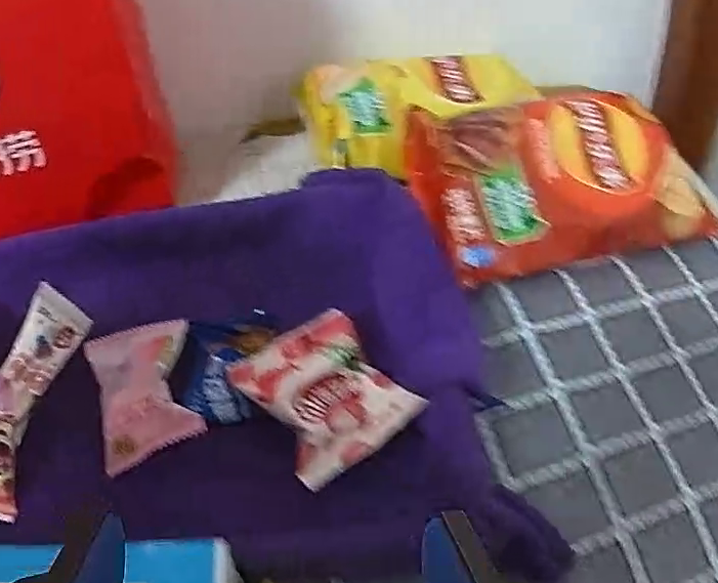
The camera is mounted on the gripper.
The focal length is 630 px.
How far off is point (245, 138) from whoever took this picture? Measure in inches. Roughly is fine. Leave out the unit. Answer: 19
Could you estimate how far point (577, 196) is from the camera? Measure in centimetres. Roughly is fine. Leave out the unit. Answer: 35
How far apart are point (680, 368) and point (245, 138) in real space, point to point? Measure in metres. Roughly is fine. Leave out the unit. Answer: 0.34
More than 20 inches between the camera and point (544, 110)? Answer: no
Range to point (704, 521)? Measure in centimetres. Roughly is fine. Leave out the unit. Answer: 25
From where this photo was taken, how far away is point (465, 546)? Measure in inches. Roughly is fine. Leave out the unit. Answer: 4
